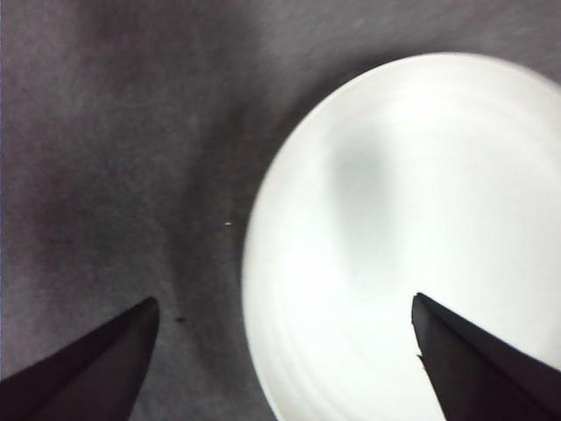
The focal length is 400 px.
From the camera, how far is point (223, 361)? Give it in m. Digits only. 0.181
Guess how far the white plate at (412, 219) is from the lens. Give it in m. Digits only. 0.198
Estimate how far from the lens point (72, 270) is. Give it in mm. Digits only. 172
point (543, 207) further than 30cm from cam Nope.
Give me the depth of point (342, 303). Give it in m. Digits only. 0.190
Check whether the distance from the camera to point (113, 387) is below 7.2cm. Nope.
